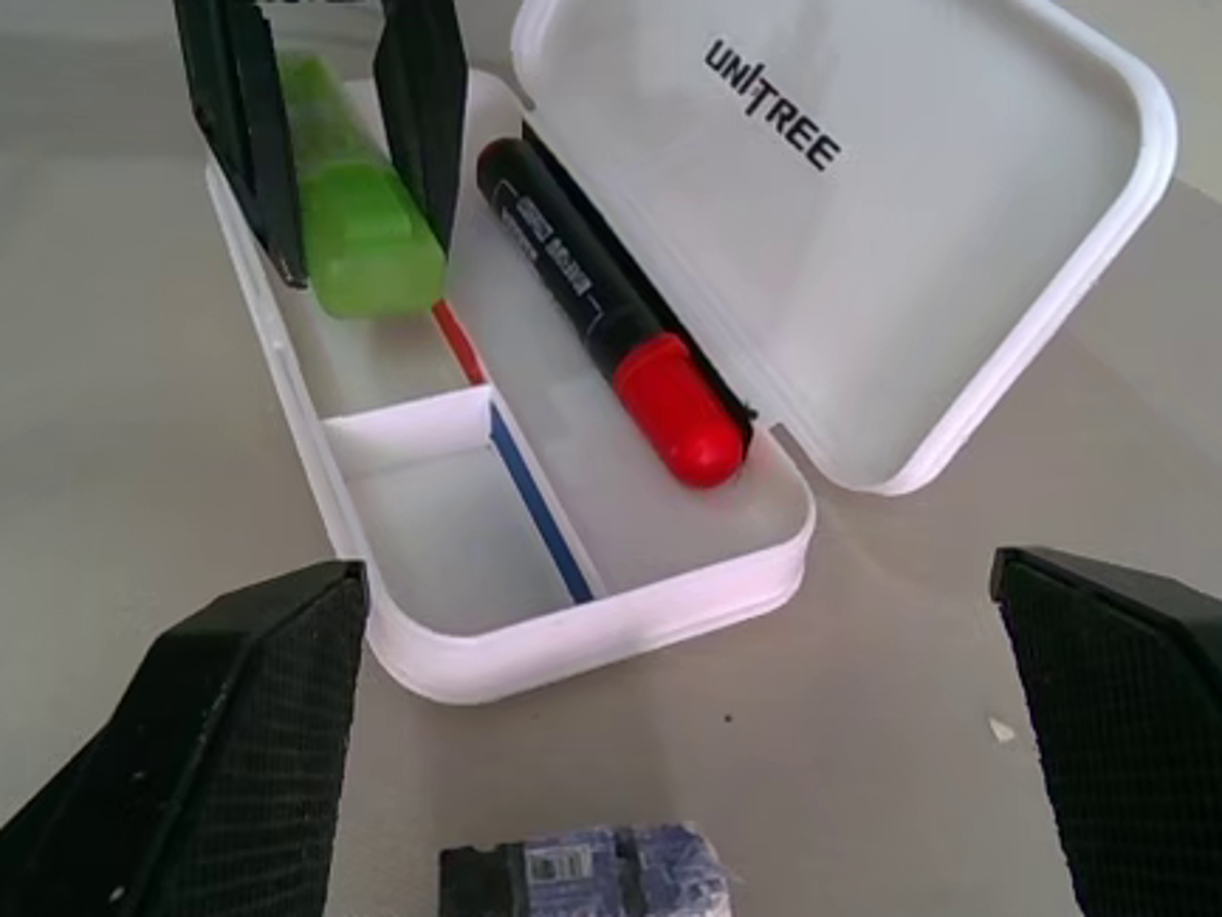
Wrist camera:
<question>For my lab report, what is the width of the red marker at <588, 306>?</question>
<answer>0.6 inches</answer>
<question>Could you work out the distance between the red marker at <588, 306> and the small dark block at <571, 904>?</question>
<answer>5.4 inches</answer>
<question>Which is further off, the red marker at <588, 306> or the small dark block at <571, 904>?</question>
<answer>the red marker</answer>
